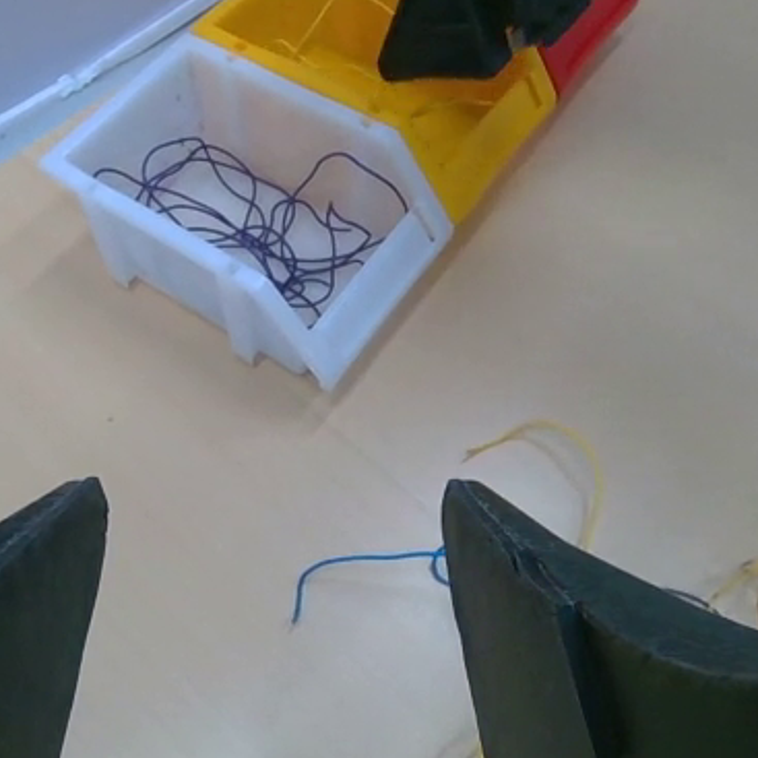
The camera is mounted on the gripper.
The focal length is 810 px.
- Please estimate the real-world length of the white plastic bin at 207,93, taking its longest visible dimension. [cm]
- 18.4 cm
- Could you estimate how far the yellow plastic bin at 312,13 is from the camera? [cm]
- 51.3 cm
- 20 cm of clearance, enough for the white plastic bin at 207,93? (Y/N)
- Y
